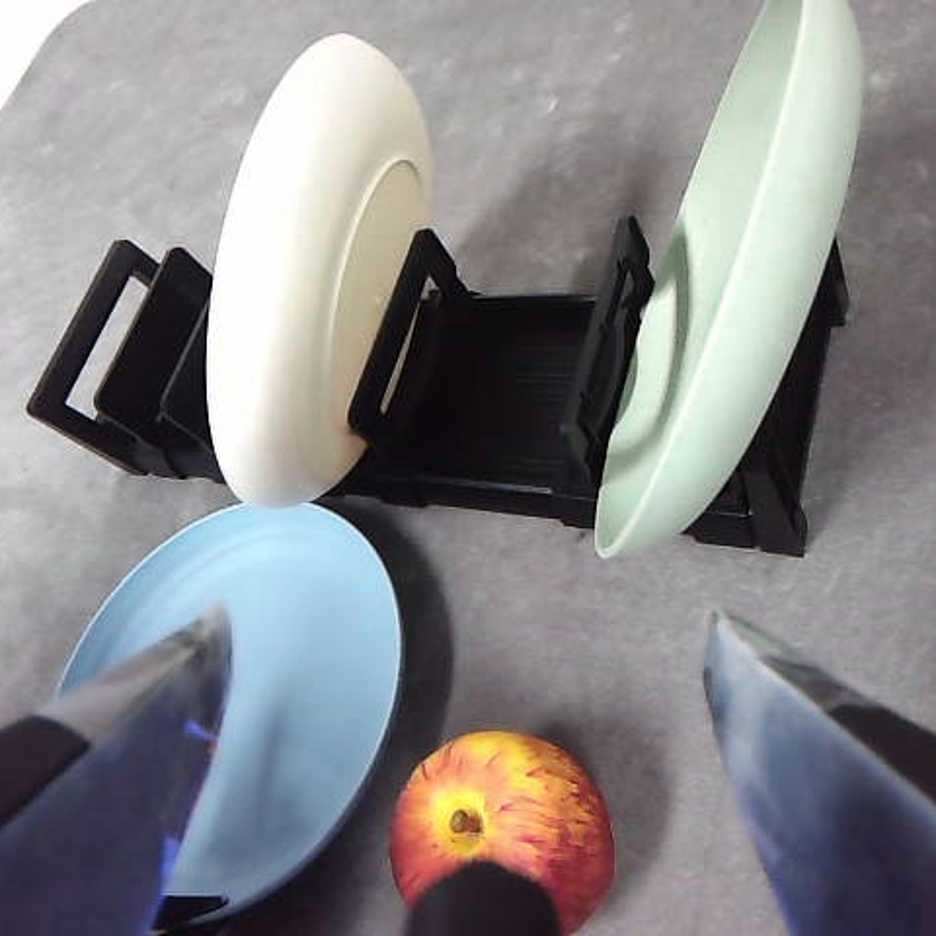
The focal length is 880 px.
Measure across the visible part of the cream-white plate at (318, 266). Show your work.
Actual span ≈ 18.0 cm
Opposite edges: (248, 502), (373, 47)
Apparent span = √((373 - 248)² + (502 - 47)²) = 472 px
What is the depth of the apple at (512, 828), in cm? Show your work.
Actual span ≈ 7.4 cm
Opposite edges: (397, 807), (615, 848)
Apparent span = √((615 - 397)² + (848 - 807)²) = 222 px
Distance = focal length × actual span / apparent span = 880 × 7.4 / 222 = 29.3 cm
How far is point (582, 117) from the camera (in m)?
0.505
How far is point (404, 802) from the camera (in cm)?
30.1
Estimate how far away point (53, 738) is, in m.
0.089
